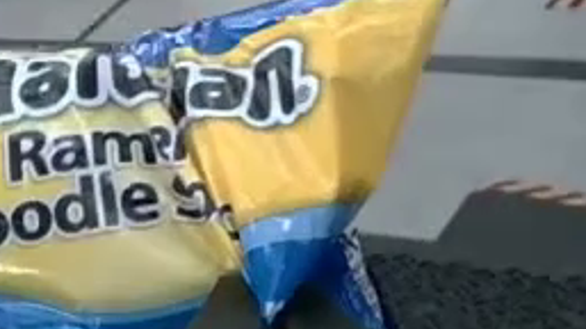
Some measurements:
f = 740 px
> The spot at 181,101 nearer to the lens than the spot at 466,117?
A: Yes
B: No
A
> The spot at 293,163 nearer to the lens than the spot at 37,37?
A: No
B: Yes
B
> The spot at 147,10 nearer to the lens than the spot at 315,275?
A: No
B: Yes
A
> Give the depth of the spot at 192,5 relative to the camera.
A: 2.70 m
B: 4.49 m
A
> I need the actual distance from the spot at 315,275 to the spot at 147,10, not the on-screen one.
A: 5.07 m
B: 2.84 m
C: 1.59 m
B
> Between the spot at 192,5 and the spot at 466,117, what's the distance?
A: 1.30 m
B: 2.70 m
A
